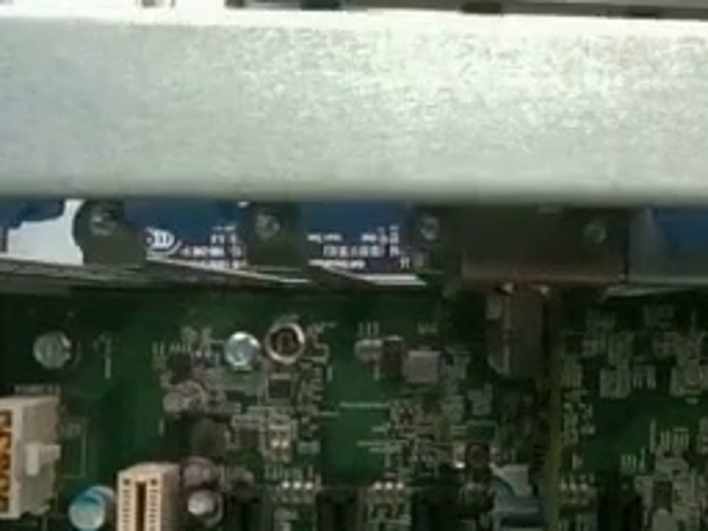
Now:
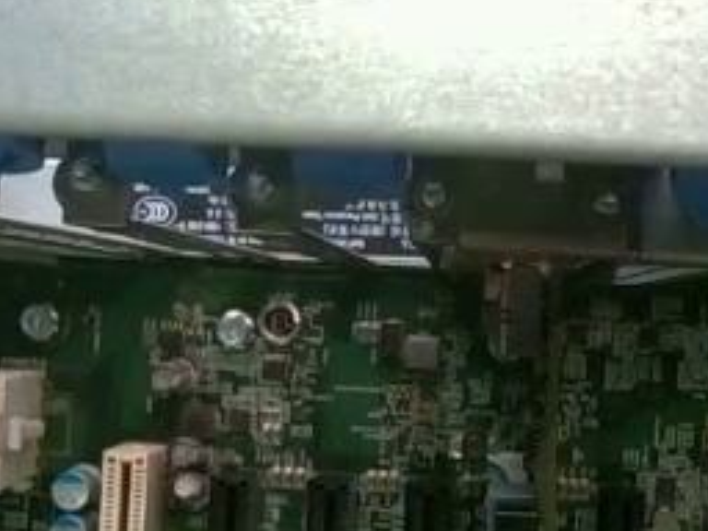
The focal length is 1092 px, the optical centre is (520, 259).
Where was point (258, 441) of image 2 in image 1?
[267, 458]
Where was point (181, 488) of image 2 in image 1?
[194, 505]
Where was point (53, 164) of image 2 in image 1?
[72, 210]
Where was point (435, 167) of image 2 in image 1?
[433, 209]
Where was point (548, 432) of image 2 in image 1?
[551, 445]
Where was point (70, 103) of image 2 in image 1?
[96, 167]
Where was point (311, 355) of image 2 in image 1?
[316, 373]
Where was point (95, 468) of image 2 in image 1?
[110, 490]
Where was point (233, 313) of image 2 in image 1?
[240, 336]
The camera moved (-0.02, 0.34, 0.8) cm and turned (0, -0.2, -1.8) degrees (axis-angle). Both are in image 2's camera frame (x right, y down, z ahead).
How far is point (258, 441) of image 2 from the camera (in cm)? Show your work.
Match in image 1: (267, 458)
Lens distortion: small
Without the rotation = (267, 458) rotated by (0, 0.2, 1.8) degrees = (265, 450)
Shift in y = 450 - 441 = 9 px, too small to triangulate
Estimated depth: about 23.3 cm
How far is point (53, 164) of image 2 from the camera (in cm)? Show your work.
Match in image 1: (72, 210)
Lens distortion: small
Without the rotation = (72, 210) rotated by (0, 0.2, 1.8) degrees = (78, 196)
Shift in y = 196 - 164 = 32 px
Pixels from centre = 196 - 259 = -63 px
Depth = (focal length * move down - pixels from centre * move ahead) / shift = (1092 * 0.34 - (-63) * 0.8) / 32 = (371.28 - (-50.4)) / 32 = 421.68 / 32 = 13.2 cm
